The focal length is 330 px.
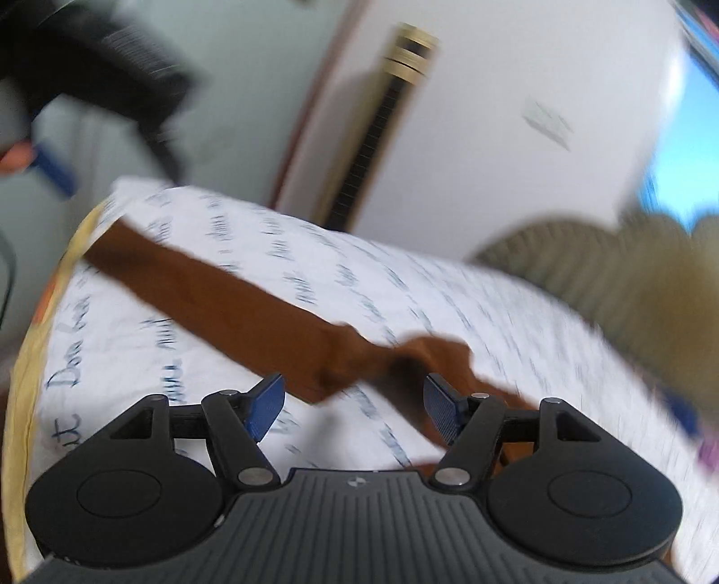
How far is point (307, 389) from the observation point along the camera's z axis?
228 mm

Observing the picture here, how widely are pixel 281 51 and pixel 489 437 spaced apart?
97.2 centimetres

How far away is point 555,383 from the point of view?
0.39 meters

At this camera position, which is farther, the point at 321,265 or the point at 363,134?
the point at 363,134

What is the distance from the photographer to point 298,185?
1.15 meters

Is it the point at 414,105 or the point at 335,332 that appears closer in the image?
the point at 335,332

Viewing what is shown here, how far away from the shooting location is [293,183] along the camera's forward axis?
114.9cm

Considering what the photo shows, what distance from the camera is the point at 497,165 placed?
3.082 ft

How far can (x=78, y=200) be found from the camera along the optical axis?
43.8cm

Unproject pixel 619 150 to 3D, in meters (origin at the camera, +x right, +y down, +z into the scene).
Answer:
(0.900, -0.508, 0.786)

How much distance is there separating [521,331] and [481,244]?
25.49 inches

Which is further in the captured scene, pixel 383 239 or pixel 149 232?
pixel 383 239

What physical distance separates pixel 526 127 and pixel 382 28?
58.8 cm

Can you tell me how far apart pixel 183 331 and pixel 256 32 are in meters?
0.76

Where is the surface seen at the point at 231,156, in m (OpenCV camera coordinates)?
(-0.340, -0.394, 0.814)

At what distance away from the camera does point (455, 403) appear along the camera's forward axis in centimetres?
10.0

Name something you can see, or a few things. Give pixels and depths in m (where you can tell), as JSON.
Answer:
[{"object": "bunched armpit", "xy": [427, 355]}, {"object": "sleeve", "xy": [234, 310], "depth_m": 0.247}]

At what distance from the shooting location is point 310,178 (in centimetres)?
112.4
